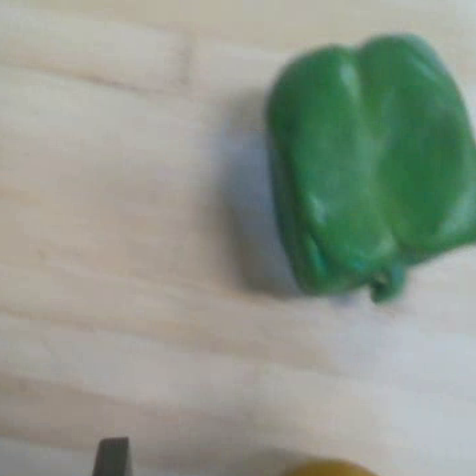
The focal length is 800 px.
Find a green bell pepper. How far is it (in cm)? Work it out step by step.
Position in the image: (378, 170)
Endpoints: (351, 48), (399, 291)
Size in pixels = sqrt((399 - 351)^2 + (291 - 48)^2) = 248 px
Real size ≈ 8.2 cm
Depth = focal length * real size / size in pixels = 800 * 8.2 / 248 = 26.5 cm
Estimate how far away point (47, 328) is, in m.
0.313
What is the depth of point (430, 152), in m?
0.250
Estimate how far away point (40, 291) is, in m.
0.312
